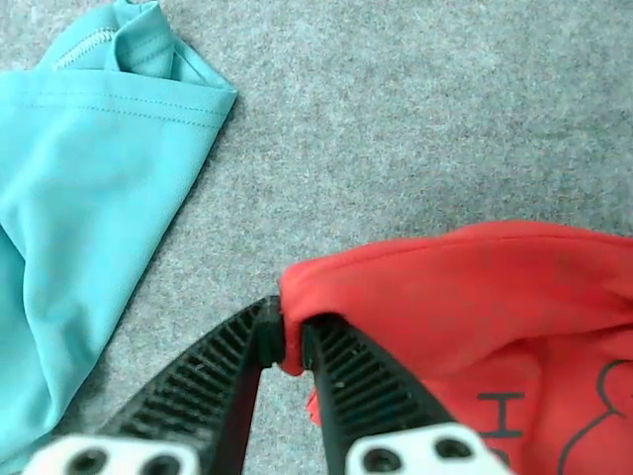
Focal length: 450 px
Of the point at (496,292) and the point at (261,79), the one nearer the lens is the point at (496,292).
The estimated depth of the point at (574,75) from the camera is 196 mm.
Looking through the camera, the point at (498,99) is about 200 mm away.
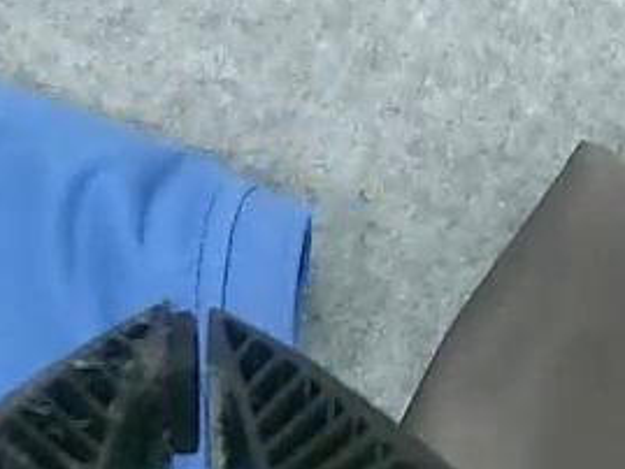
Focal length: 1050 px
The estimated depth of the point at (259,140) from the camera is 276 mm.
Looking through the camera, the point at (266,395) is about 122 mm away.
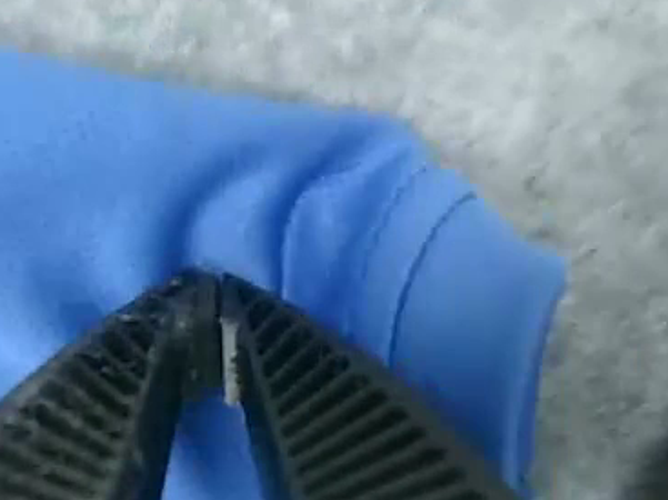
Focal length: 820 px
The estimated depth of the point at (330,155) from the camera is 118 mm.
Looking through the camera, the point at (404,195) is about 119 mm away.
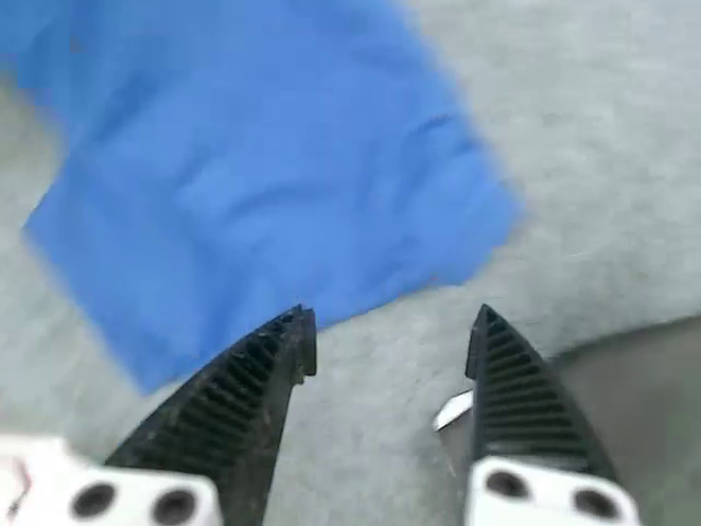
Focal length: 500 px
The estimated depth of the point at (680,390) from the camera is 248 mm.
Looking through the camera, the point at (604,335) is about 278 mm away.
